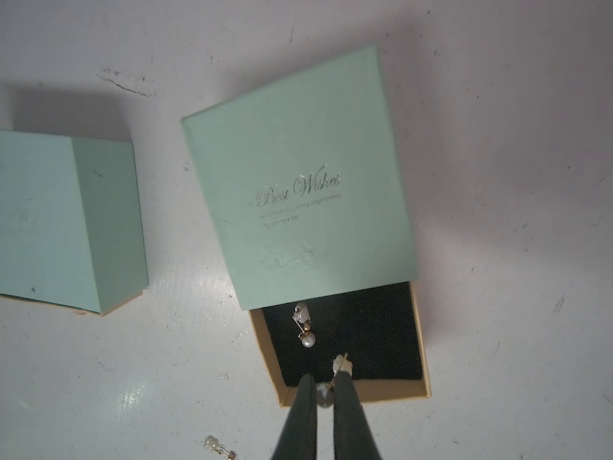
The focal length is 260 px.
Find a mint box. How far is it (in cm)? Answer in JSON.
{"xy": [41, 194], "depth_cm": 14.4}
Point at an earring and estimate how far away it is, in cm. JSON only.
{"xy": [302, 318], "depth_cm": 15.5}
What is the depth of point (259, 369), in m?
0.188
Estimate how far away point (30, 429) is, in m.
0.251
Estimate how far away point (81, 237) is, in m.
0.146
